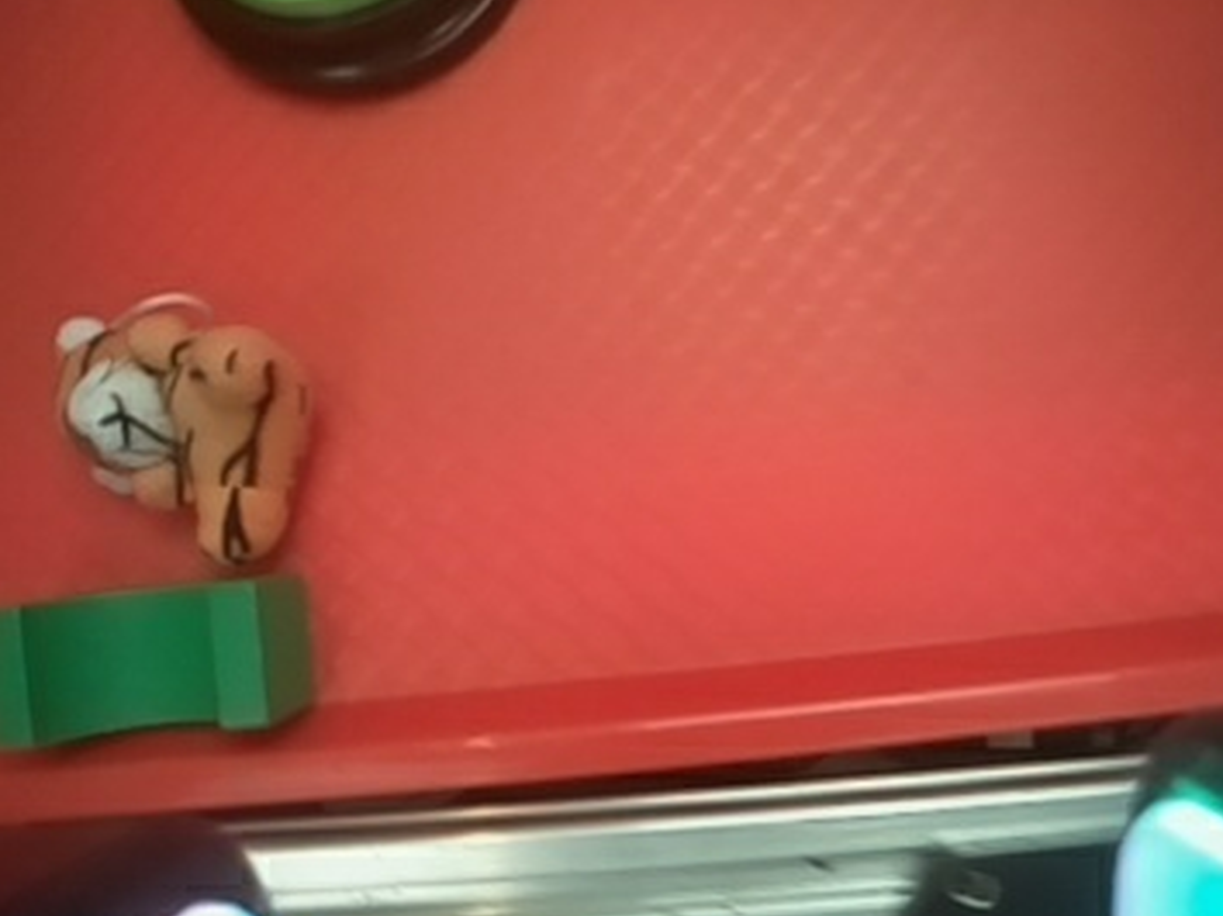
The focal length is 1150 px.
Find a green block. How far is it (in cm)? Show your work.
Pixel: (146, 668)
Edges: (141, 591), (154, 732)
Size in the image = √((154 − 141)² + (732 − 591)²) = 142 px
Actual size ≈ 3.0 cm
Distance from the camera = focal length × actual size / size in the image = 1150 × 3.0 / 142 = 24.3 cm
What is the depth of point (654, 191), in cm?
26.6
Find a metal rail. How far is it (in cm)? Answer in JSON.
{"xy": [665, 872], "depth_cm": 25.0}
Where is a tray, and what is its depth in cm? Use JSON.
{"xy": [1045, 330], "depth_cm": 26.2}
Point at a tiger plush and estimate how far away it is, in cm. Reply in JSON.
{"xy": [191, 433], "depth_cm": 23.1}
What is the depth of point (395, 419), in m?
0.263
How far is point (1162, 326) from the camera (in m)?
0.262
